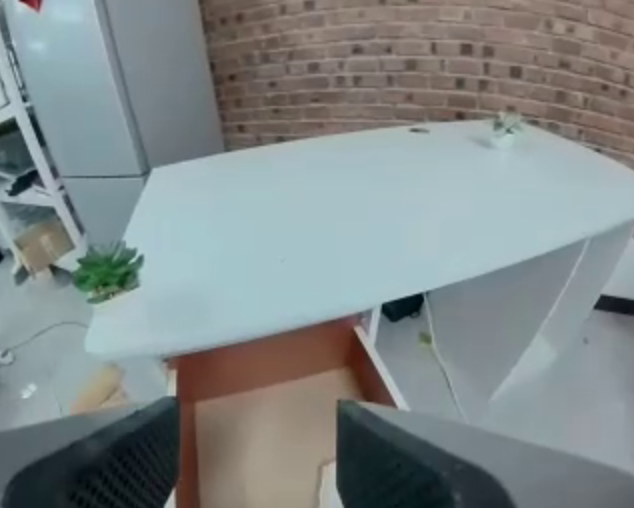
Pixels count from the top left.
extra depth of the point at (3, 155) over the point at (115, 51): 68 cm
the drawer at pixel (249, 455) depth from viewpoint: 40 cm
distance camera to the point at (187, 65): 99 cm
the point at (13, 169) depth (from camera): 126 cm
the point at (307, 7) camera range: 99 cm
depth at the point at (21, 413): 75 cm
